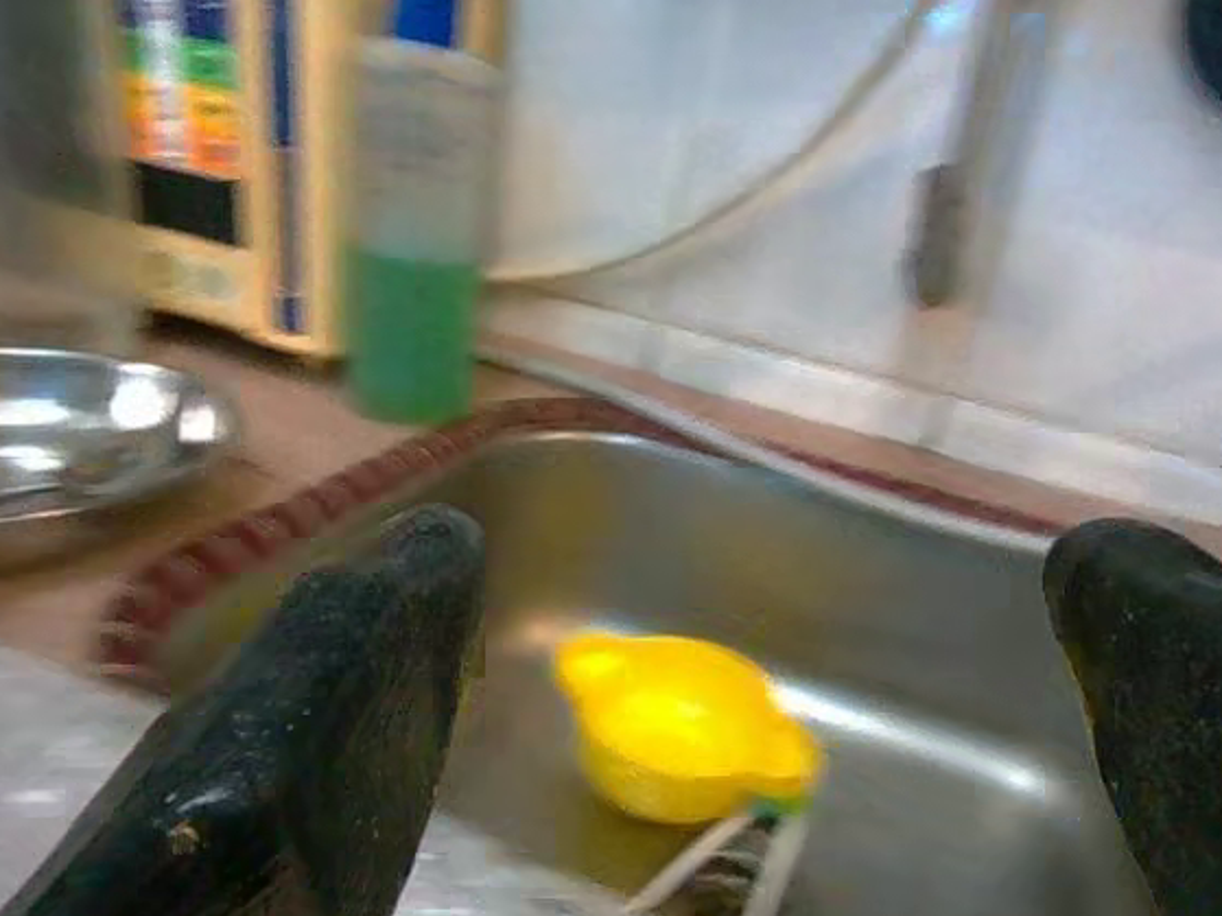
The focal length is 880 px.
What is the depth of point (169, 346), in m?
0.460
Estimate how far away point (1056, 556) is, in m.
0.099
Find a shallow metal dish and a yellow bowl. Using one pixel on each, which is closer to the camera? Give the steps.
Shallow metal dish: at (71, 409), depth ~ 34.4 cm
Yellow bowl: at (687, 737), depth ~ 44.4 cm
Comparison: 34.4 < 44.4
Closer to the camera: shallow metal dish
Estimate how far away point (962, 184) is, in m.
0.431
